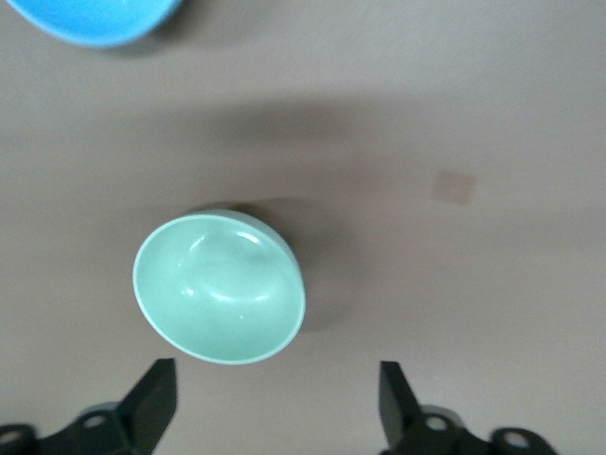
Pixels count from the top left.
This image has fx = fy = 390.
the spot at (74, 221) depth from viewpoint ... 0.352 m
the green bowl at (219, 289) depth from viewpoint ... 0.339 m
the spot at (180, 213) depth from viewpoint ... 0.336 m
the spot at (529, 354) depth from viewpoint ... 0.353 m
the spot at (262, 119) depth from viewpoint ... 0.295 m
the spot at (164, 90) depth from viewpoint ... 0.295 m
